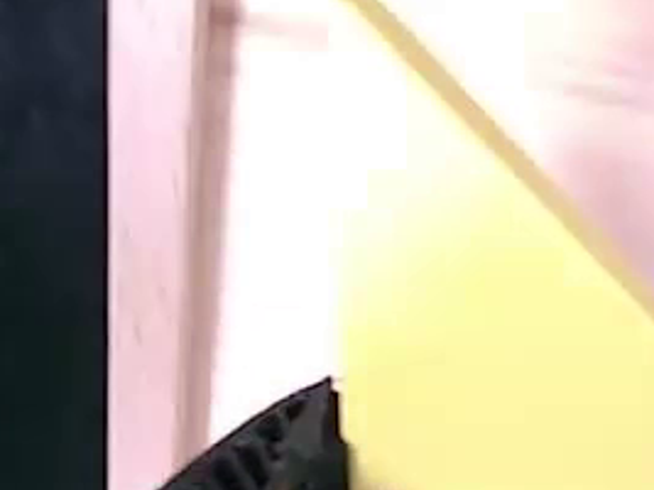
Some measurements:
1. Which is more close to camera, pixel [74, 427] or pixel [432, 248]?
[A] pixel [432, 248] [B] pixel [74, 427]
A
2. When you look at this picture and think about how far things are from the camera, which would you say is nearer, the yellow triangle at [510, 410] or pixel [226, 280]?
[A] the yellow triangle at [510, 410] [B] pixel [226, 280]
A
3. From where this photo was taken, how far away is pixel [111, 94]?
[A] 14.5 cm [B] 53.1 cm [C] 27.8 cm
A
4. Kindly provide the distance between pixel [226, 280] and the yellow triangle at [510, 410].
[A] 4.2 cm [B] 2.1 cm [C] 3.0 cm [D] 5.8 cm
D
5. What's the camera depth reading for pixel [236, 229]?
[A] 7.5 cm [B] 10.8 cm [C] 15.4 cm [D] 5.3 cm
C
